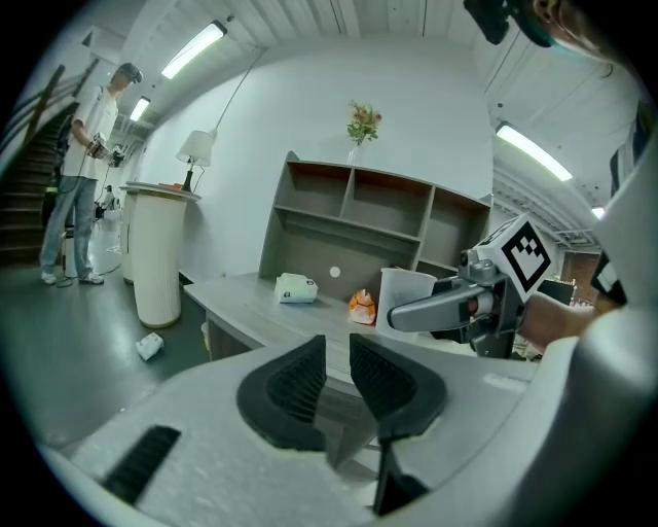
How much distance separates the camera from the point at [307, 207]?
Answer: ~74.3 cm
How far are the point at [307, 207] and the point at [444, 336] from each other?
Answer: ~73.3 cm
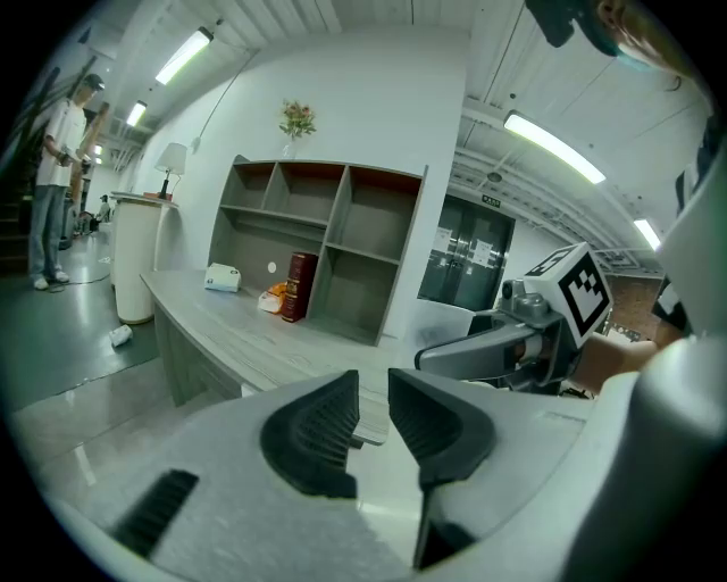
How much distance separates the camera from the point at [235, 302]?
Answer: ~52.1 cm
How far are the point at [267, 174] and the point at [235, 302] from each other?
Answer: ~64.2 cm
